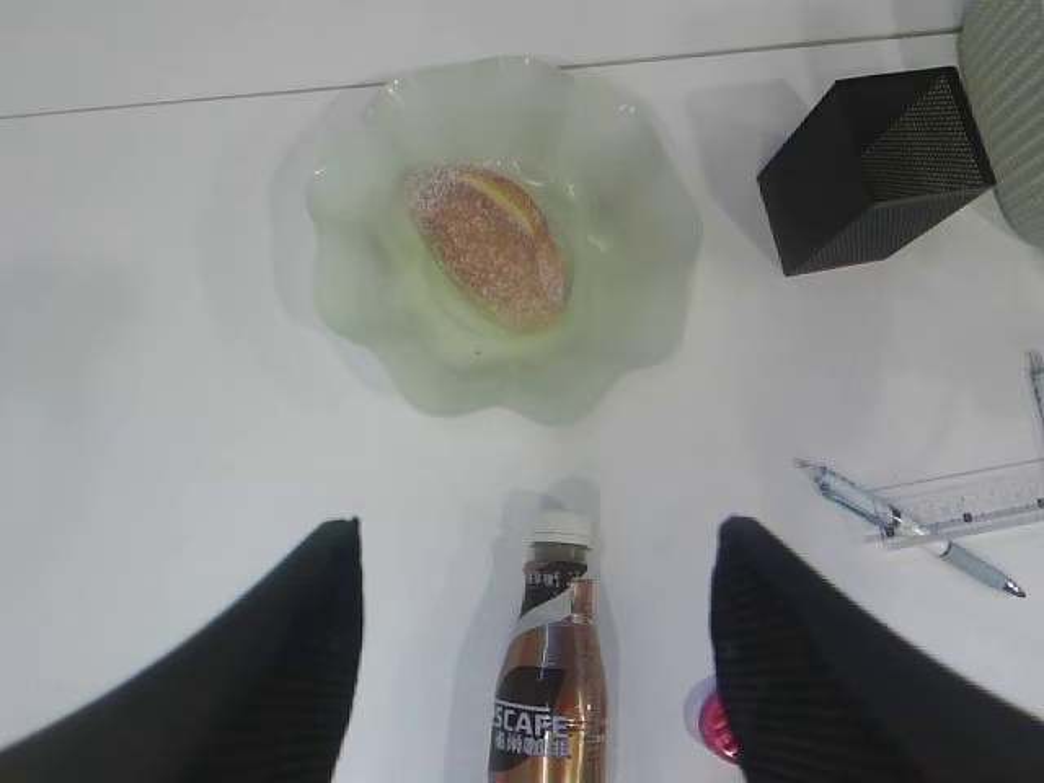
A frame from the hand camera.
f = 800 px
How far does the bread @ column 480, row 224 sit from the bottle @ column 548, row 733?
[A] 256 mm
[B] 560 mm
[A] 256 mm

